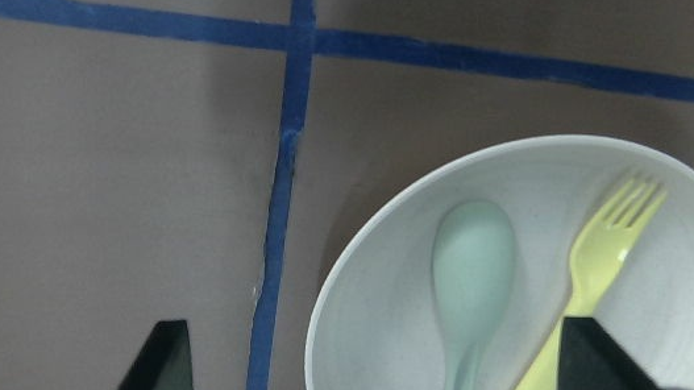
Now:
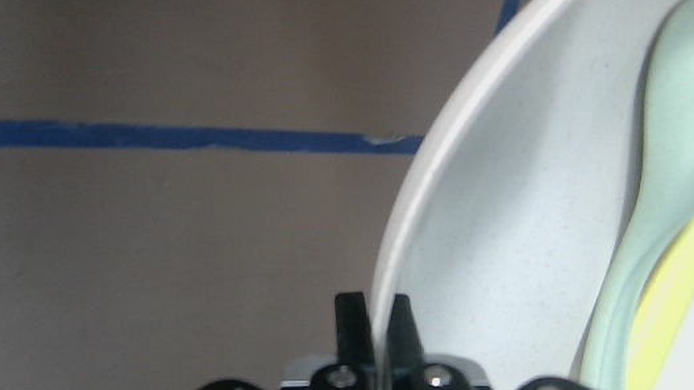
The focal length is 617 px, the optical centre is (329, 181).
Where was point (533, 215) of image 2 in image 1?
out of view
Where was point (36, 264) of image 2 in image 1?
[372, 177]
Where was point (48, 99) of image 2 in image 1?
[406, 15]
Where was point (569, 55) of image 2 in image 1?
out of view
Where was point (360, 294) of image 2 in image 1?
on the gripper
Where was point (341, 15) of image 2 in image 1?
out of view
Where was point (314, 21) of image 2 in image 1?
out of view
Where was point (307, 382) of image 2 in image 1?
on the gripper
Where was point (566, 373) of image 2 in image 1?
out of view
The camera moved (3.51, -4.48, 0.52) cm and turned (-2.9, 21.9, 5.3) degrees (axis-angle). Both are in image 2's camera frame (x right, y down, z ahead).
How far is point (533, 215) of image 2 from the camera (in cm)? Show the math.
Same point in image 1: out of view, so can't triangulate
Estimated depth ≈ 17.1 cm
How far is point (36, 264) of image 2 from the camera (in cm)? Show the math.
Same point in image 1: (372, 177)
Lens distortion: small
Without the rotation = (372, 177) rotated by (2.9, -21.9, -5.3) degrees = (128, 152)
Parallax in y = 152 - 264 = -112 px
Pixels from centre = 152 - 181 = -29 px
Depth = (focal length × move down - pixels from centre × move ahead) / parallax = (617 × (-4.48) - (-29) × 0.52) / (-112) = (-2764.16 - (-15.08)) / (-112) = -2749.08 / (-112) = 24.5 cm
